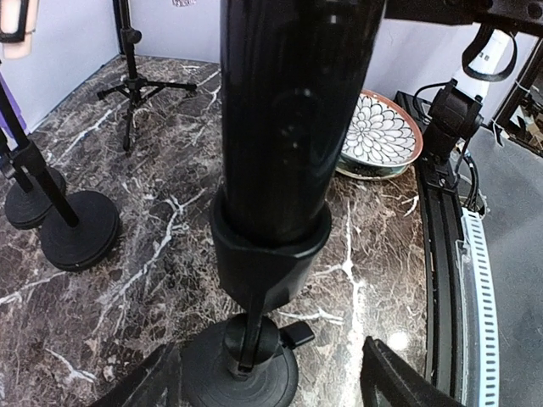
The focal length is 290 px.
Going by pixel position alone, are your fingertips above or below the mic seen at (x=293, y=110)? below
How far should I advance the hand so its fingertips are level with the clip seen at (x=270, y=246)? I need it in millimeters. 13 mm
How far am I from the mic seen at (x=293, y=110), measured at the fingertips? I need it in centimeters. 8.1 cm
